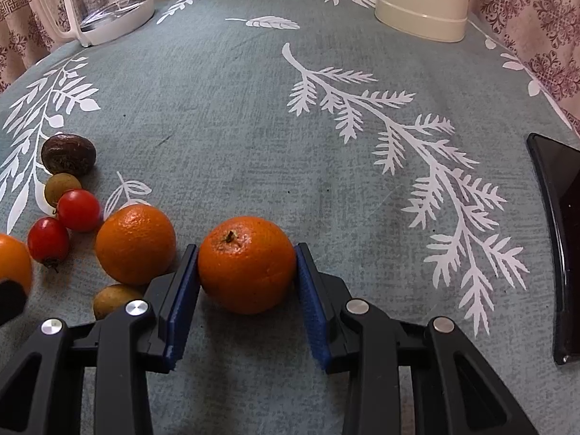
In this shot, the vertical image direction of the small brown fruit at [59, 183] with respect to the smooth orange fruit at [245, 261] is up.
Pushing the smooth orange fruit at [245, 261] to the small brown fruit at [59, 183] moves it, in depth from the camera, farther
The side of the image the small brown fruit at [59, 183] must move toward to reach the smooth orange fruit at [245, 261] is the right.
